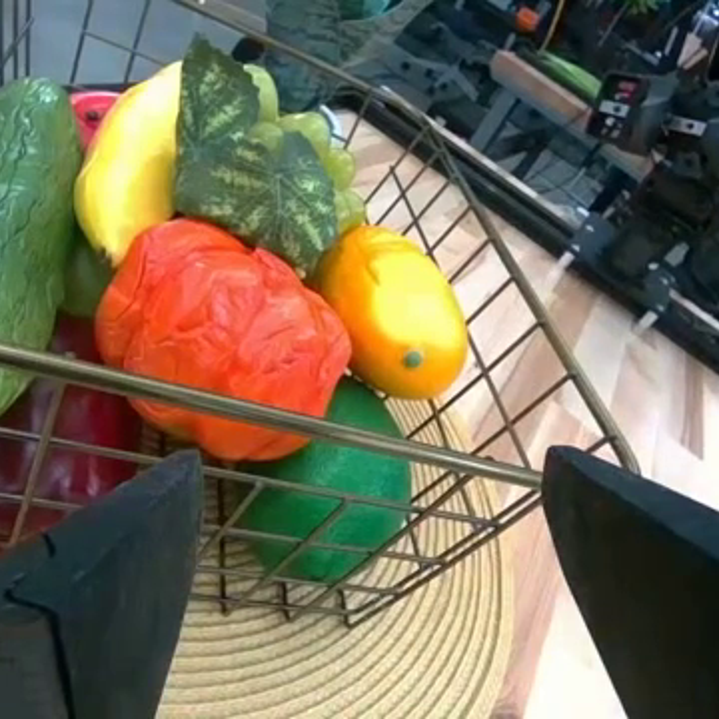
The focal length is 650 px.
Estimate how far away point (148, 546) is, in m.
0.080
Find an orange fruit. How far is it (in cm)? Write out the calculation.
Position in the image: (380, 282)
Edges: (358, 227), (431, 396)
Span in pixels = sqrt((431 - 358)**2 + (396 - 227)**2) = 184 px
Physical span ~ 7.1 cm
Depth = focal length * physical span / span in pixels = 650 * 7.1 / 184 = 25.1 cm
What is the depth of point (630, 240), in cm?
70.6
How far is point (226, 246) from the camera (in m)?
0.188
